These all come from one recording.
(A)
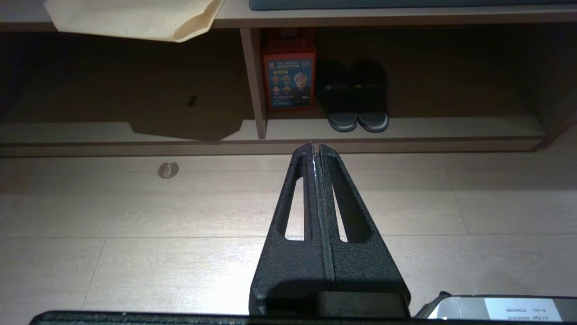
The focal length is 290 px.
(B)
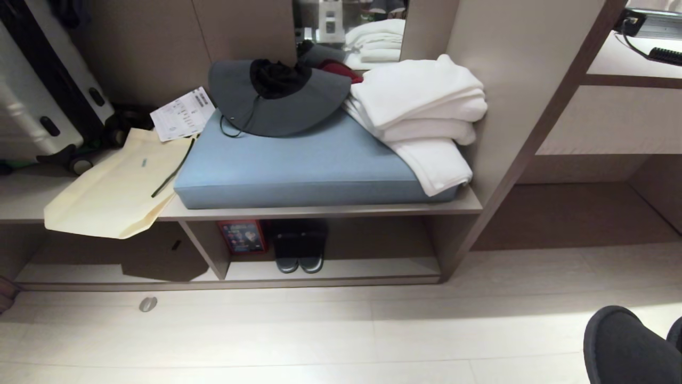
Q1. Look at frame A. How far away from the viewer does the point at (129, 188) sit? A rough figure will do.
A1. 0.82 m

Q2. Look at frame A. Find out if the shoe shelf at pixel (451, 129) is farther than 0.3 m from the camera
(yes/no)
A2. yes

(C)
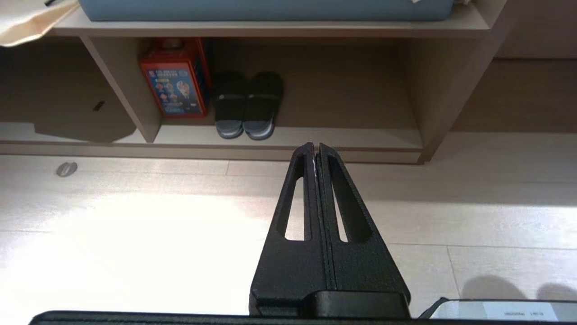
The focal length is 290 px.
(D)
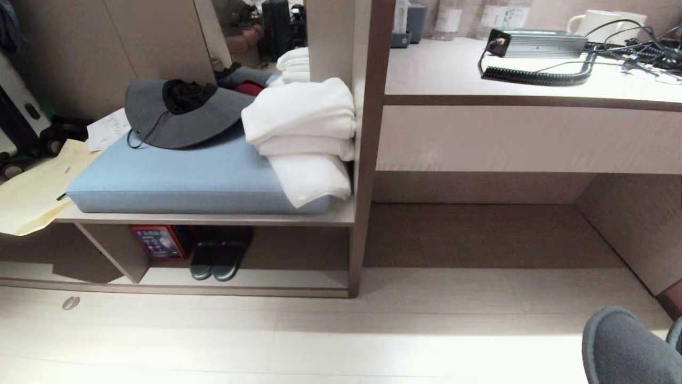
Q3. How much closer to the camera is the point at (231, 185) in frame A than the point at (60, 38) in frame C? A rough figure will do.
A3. 0.30 m

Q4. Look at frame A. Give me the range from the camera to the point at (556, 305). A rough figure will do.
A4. 0.42 m

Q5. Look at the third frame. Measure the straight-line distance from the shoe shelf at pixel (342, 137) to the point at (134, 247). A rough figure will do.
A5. 0.63 m

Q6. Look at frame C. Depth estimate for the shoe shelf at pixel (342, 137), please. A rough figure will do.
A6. 0.85 m

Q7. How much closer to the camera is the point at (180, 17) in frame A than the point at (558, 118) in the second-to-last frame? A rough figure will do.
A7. 0.48 m

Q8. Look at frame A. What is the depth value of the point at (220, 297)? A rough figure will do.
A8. 0.67 m

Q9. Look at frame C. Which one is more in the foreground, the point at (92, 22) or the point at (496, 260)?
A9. the point at (92, 22)

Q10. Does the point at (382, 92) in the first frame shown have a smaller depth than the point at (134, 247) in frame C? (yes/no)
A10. no

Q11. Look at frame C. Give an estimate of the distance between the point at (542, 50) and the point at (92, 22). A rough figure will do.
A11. 1.47 m

